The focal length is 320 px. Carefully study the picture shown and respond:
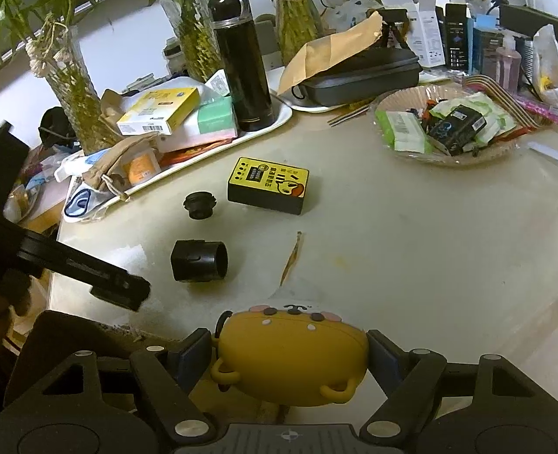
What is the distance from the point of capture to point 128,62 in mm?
930

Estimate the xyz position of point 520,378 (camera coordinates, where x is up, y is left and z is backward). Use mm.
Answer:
(-39, -65, -63)

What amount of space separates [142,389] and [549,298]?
0.33m

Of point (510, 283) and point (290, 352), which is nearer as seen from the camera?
point (290, 352)

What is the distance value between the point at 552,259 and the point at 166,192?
51.2 cm

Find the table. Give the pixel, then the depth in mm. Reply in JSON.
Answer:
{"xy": [446, 259], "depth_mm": 287}

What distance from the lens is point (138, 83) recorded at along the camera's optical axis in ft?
2.96

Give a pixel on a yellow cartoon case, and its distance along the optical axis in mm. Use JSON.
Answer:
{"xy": [290, 362], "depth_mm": 102}

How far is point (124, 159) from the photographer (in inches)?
17.34

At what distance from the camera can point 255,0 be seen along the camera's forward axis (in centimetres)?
92.5

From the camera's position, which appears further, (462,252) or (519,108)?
(519,108)

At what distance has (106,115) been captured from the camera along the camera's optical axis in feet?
1.75

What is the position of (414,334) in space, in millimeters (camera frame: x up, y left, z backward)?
(-87, -112, -243)

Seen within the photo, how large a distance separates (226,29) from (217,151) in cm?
19.3

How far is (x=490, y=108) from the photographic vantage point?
403 millimetres

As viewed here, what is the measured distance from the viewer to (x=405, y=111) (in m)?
0.48

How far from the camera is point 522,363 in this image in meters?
0.20

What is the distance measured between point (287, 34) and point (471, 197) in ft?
1.72

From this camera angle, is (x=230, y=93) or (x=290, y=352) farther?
(x=230, y=93)

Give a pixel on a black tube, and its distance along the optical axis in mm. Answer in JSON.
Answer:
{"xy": [200, 259], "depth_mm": 303}
